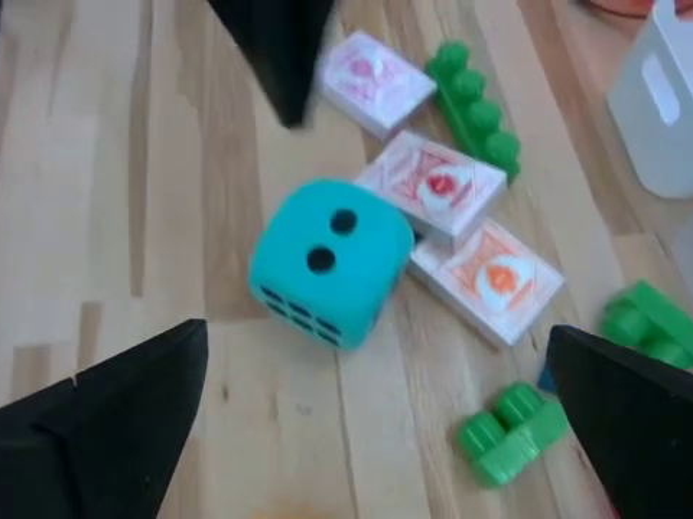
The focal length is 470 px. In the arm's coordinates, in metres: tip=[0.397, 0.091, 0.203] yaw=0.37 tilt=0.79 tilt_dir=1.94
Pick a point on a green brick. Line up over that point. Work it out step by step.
Green brick: at (646, 323)
Going straight down, the gripper lands at: (352, 428)
Error right in the picture ≈ 0.194 m
Error up in the picture ≈ 0.063 m
Picture right, in the arm's axes = (cos(yaw), sin(yaw)) = (cos(0.37), sin(0.37)) = (0.932, 0.362)
Picture up, in the arm's axes = (-sin(yaw), cos(yaw)) = (-0.362, 0.932)
Move = error right × picture right + error up × picture up = 0.194 × (0.932, 0.362) + 0.063 × (-0.362, 0.932) = (0.158, 0.129) m
Goal = tip + move = (0.397, 0.091) + (0.158, 0.129) = (0.555, 0.220) m
Distance to move = √(0.158² + 0.129²) = 0.204 m
Lined up to begin with (within 0.02 m)? 0.204 ≥ 0.02, so no
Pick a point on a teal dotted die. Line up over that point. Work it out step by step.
Teal dotted die: at (334, 245)
Going straight down, the gripper lands at: (352, 428)
Error right in the picture ≈ -0.012 m
Error up in the picture ≈ 0.094 m
Picture right, in the arm's axes = (cos(yaw), sin(yaw)) = (cos(0.37), sin(0.37)) = (0.932, 0.362)
Picture up, in the arm's axes = (-sin(yaw), cos(yaw)) = (-0.362, 0.932)
Move = error right × picture right + error up × picture up = -0.012 × (0.932, 0.362) + 0.094 × (-0.362, 0.932) = (-0.045, 0.083) m
Goal = tip + move = (0.397, 0.091) + (-0.045, 0.083) = (0.352, 0.174) m
Distance to move = √((-0.045)² + 0.083²) = 0.094 m
Lined up to begin with (within 0.02 m)? 0.094 ≥ 0.02, so no
